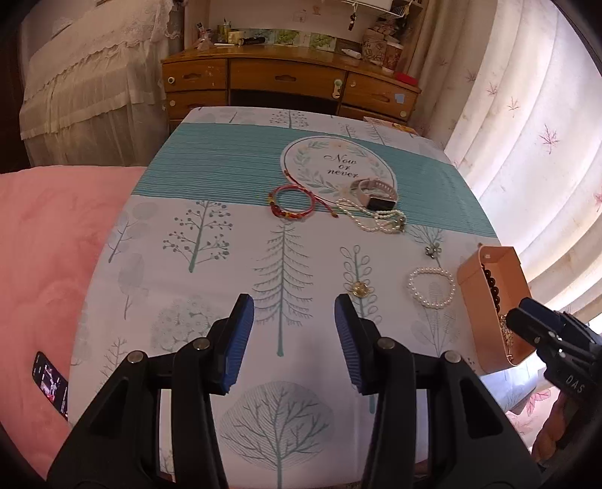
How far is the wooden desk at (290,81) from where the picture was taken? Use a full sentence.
The depth of the wooden desk at (290,81) is 823 mm.

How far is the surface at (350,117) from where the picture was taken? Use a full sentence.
The depth of the surface at (350,117) is 934 mm.

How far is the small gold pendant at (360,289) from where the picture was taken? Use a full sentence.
The depth of the small gold pendant at (360,289) is 242 mm.

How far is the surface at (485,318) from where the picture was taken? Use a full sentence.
The depth of the surface at (485,318) is 201 mm.

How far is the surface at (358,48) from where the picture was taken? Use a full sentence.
The depth of the surface at (358,48) is 1018 mm.

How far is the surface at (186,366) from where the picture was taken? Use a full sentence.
The depth of the surface at (186,366) is 62 mm.

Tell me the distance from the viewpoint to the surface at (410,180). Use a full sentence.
The surface at (410,180) appears at a camera distance of 389 mm.

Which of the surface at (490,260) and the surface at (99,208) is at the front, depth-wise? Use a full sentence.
Of the surface at (490,260) and the surface at (99,208), nearest the camera position is the surface at (490,260).

